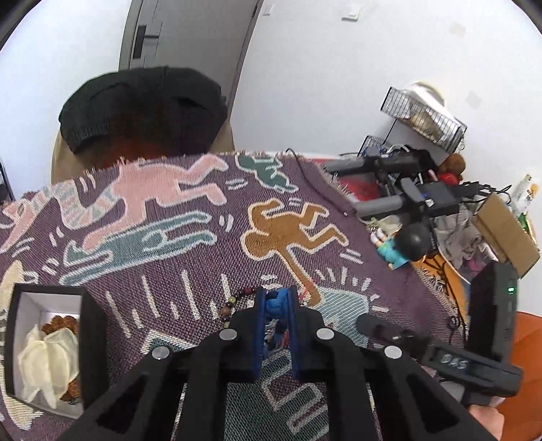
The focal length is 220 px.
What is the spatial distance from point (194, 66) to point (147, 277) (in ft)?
5.051

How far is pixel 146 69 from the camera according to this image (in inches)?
17.35

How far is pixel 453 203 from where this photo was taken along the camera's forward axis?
327 mm

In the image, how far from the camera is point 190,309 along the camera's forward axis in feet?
0.682

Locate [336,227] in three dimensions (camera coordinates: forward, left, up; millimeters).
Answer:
(377, -114, -11)

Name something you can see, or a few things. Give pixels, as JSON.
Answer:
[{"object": "white-lined box", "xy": [28, 305]}]

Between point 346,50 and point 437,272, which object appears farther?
point 346,50

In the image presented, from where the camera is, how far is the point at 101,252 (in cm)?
21.8

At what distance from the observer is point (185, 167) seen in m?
0.368

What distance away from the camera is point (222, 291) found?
0.771ft

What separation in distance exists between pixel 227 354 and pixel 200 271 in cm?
19.0

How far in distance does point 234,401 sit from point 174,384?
141mm

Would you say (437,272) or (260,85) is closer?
(437,272)

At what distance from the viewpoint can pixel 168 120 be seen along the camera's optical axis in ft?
1.561

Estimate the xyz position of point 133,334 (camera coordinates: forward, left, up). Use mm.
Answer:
(167, 138, -109)

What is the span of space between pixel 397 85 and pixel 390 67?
0.082 metres

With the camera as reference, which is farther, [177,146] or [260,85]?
[260,85]

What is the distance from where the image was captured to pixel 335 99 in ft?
2.860
